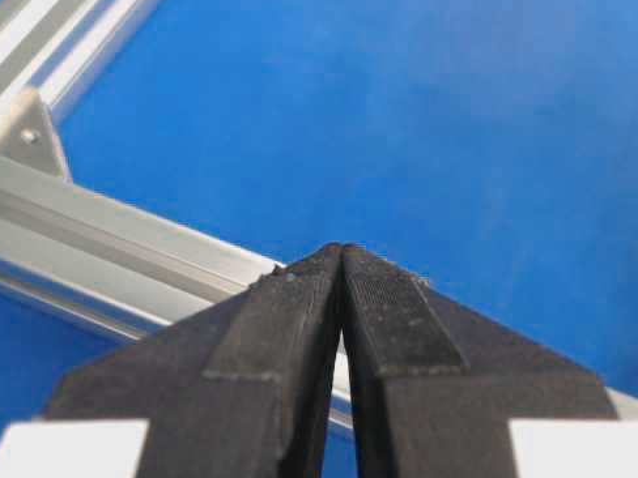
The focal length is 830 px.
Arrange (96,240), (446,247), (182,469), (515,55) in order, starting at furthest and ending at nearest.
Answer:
1. (515,55)
2. (446,247)
3. (96,240)
4. (182,469)

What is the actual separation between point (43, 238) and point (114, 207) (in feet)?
0.07

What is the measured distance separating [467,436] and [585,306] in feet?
0.62

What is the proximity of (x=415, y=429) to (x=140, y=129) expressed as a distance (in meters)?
0.23

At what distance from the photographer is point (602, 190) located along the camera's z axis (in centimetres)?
26.9

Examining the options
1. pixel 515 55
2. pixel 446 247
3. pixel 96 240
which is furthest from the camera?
pixel 515 55

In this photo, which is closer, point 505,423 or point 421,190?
point 505,423

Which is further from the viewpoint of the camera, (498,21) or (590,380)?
(498,21)

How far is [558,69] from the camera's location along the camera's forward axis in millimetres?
300

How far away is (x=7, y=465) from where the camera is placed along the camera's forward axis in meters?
0.07

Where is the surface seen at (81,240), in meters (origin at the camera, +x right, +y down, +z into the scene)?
(-0.064, 0.001, 0.224)

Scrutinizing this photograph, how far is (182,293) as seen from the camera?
0.701 feet

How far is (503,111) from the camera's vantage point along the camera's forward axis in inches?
11.34

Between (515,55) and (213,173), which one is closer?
(213,173)

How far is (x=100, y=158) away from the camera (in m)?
0.27

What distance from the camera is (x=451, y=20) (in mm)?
314

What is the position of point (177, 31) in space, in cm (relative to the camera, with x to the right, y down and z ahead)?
(-5.2, -7.7, 30.7)

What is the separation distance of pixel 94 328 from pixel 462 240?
112mm

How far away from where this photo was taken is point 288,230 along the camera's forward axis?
258 mm

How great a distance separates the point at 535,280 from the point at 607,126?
7.1cm

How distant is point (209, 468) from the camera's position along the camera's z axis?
0.214 feet

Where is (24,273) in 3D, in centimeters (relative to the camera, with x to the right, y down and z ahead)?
(-7.7, 0.9, 21.9)

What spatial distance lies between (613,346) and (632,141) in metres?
0.08
